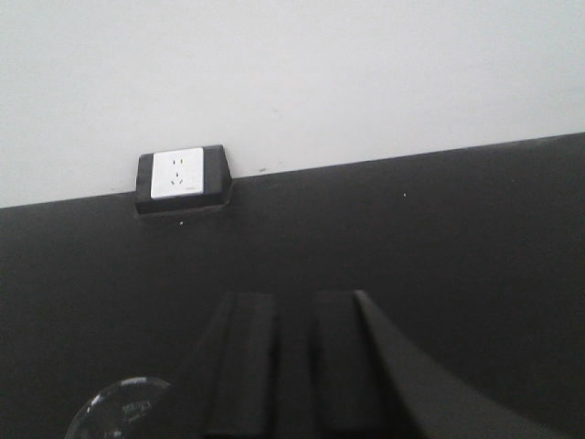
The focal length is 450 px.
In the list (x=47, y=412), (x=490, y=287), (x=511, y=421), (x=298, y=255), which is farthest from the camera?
(x=298, y=255)

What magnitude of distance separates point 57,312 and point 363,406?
1.856 feet

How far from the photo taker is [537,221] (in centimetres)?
56.3

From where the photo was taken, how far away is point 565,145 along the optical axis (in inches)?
28.05

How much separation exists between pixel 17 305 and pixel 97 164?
285 millimetres

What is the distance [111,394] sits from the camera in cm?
32.3

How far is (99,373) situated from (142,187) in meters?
0.338

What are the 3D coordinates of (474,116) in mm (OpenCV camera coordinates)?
(293, -143, 727)

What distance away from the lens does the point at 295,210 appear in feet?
2.185

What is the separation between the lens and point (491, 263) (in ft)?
1.671

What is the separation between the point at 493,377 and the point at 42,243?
2.098 ft

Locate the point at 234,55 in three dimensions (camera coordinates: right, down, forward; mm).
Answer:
(-87, -226, 679)

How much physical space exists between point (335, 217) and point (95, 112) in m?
0.422

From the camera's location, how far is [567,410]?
35.4 centimetres

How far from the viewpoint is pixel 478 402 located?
2.82 inches

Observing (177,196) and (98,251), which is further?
(177,196)

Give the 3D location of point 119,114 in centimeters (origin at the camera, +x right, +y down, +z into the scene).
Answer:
(-27.8, -14.6, 72.9)

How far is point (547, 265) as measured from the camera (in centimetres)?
49.6

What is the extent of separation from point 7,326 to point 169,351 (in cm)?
22.3

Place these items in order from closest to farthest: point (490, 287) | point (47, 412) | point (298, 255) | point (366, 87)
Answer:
point (47, 412)
point (490, 287)
point (298, 255)
point (366, 87)

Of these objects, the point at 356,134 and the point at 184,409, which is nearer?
the point at 184,409

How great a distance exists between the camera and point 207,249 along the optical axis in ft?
2.021

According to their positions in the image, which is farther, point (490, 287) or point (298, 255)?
point (298, 255)
